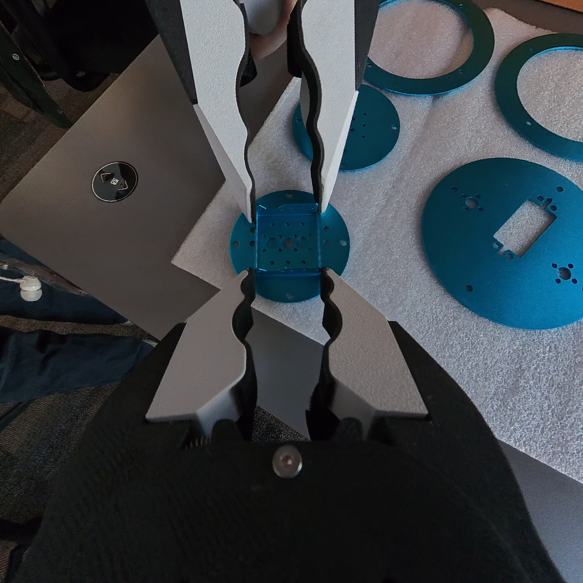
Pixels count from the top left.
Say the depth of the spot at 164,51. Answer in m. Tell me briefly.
Along the camera's viewing axis, the spot at 164,51 is 0.211 meters out.
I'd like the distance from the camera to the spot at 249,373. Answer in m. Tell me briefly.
The camera sees the spot at 249,373 at a depth of 0.077 meters.
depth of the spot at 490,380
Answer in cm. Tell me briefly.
From where the picture was taken, the spot at 490,380 is about 14.3 centimeters away.
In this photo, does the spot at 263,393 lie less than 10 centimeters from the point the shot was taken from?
no
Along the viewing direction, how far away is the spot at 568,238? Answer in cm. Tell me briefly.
The camera sees the spot at 568,238 at a depth of 15.9 centimeters.
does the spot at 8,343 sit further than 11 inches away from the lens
yes
